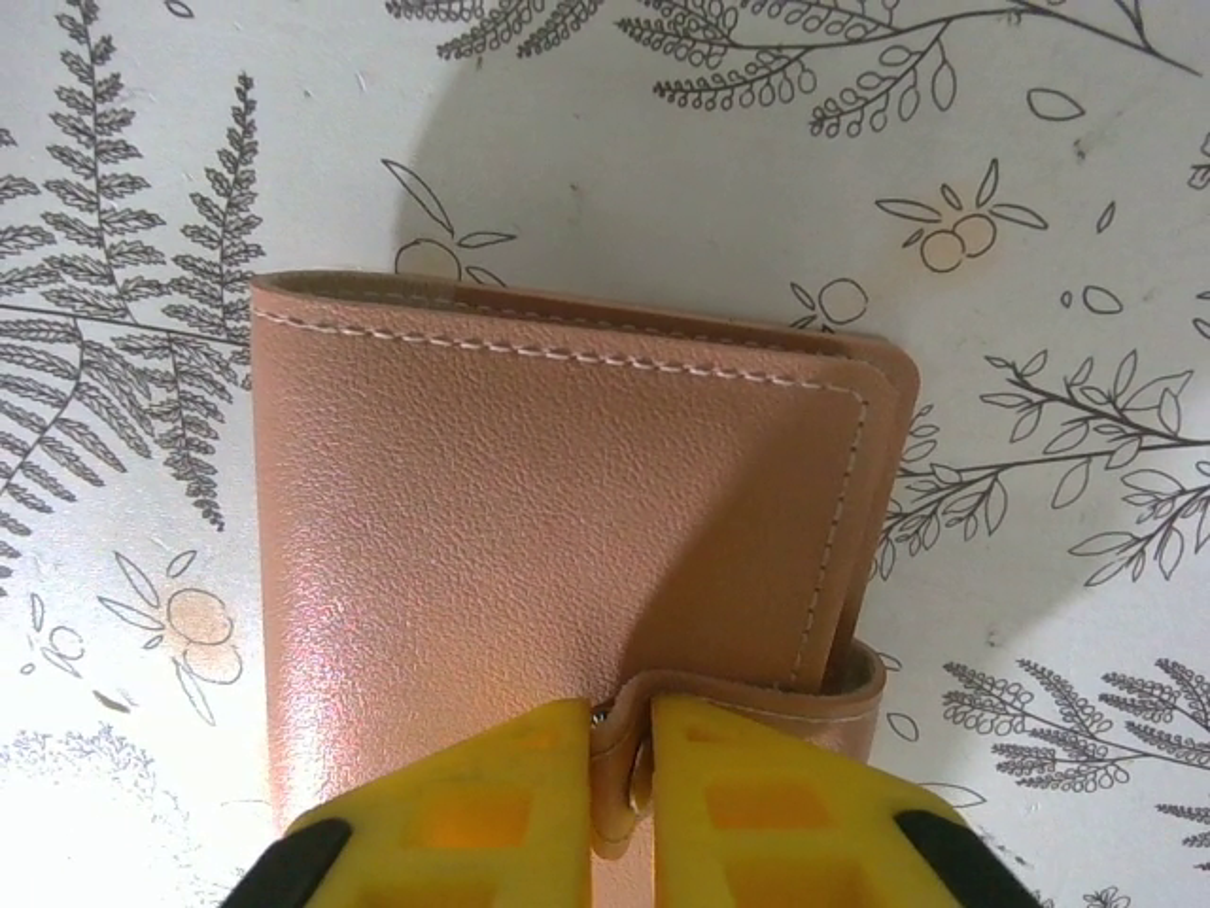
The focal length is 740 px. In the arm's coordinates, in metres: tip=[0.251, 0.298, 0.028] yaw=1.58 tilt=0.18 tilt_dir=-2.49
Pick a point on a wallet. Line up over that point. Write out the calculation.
Wallet: pixel (532, 500)
Spot straight below the gripper: (630, 656)
Offset right in the image ≈ -0.010 m
Offset up in the image ≈ 0.032 m
Image right, in the arm's axes = (cos(yaw), sin(yaw)) = (cos(1.58), sin(1.58)) = (-0.009, 1.000)
Image up, in the arm's axes = (-sin(yaw), cos(yaw)) = (-1.000, -0.009)
Move = offset right · image right + offset up · image up = -0.010 · (-0.009, 1.000) + 0.032 · (-1.000, -0.009) = (-0.032, -0.010) m
Target = tip + move = (0.251, 0.298) + (-0.032, -0.010) = (0.219, 0.288) m
Length of the move = √((-0.032)² + (-0.010)²) = 0.034 m
Lined up before the move (within 0.02 m)? 0.034 ≥ 0.02, so no
